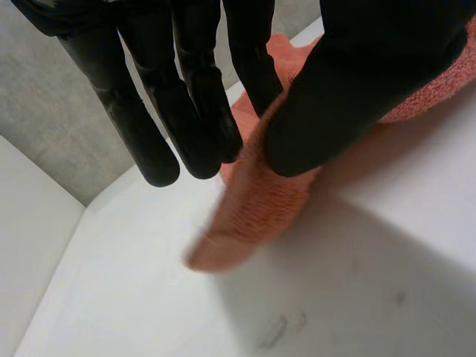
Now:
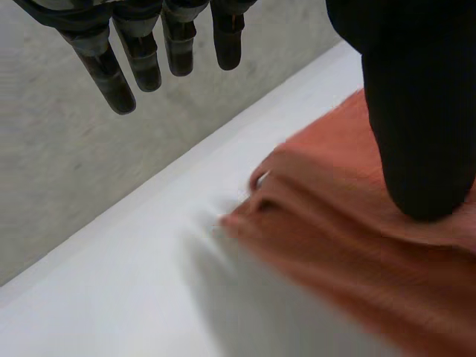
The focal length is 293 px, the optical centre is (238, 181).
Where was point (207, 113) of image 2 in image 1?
[295, 11]
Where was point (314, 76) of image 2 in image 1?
out of view
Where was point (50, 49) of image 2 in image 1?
out of view
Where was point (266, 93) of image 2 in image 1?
out of view
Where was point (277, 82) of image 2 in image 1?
out of view
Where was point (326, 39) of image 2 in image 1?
out of view
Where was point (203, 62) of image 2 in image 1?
out of view
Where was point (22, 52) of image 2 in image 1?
out of view
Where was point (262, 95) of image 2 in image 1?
out of view
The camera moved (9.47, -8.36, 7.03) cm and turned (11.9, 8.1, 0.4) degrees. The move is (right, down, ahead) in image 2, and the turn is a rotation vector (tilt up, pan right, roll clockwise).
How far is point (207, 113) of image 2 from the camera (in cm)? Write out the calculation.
In image 1: (295, 11)
Lens distortion: small
With the camera's turn undone = (295, 11) rotated by (-11.9, -8.1, -0.4) degrees = (249, 86)
Shift in x = 249 - 207 = 42 px
Pixels from centre = 249 - 238 = 11 px
Depth = (focal length * move right - pixels from centre * move ahead) / shift = (293 * 9.47 - 11 * 7.03) / 42 = (2774.71 - 77.33) / 42 = 2697.38 / 42 = 64.2 cm
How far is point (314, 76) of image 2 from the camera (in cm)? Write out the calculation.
In image 1: out of view, so can't triangulate
Depth ~ 59.4 cm
